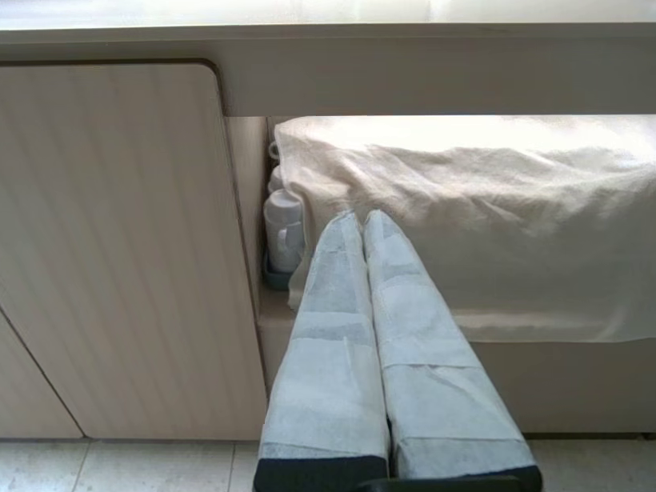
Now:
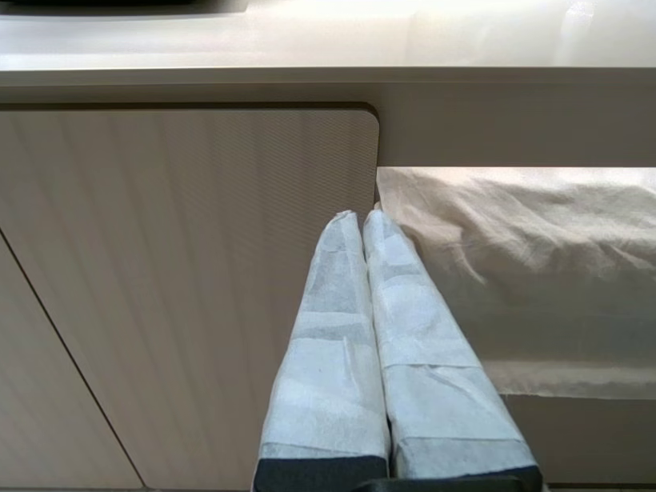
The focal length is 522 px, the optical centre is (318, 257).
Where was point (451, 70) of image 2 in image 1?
[267, 28]
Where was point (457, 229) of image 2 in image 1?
[344, 186]
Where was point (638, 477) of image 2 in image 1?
[540, 425]
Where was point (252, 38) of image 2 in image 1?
[114, 6]
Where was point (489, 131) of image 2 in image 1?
[314, 83]
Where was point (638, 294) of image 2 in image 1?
[509, 244]
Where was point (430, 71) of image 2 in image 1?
[250, 29]
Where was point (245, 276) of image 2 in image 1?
[132, 219]
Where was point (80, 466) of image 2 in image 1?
[23, 415]
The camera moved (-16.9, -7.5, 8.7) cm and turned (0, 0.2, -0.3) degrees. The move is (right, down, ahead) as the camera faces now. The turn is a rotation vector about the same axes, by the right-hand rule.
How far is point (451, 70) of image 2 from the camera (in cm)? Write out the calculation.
Match in image 1: (267, 28)
Lens distortion: small
With the camera's turn undone = (267, 28) rotated by (0, -0.2, 0.3) degrees = (266, 28)
Disparity in x = 266 - 451 = -185 px
Pixels from centre = 266 - 318 = -52 px
Depth = (focal length * move right - pixels from centre * move ahead) / disparity = (522 * (-16.9) - (-52) * 8.7) / (-185) = (-8821.8 - (-452.4)) / (-185) = -8369.4 / (-185) = 45.2 cm
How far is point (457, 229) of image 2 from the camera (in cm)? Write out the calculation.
Match in image 1: (344, 186)
Lens distortion: small
With the camera's turn undone = (344, 186) rotated by (0, -0.2, 0.3) degrees = (343, 186)
Disparity in x = 343 - 457 = -114 px
Pixels from centre = 343 - 318 = 25 px
Depth = (focal length * move right - pixels from centre * move ahead) / disparity = (522 * (-16.9) - 25 * 8.7) / (-114) = (-8821.8 - 217.5) / (-114) = -9039.3 / (-114) = 79.3 cm
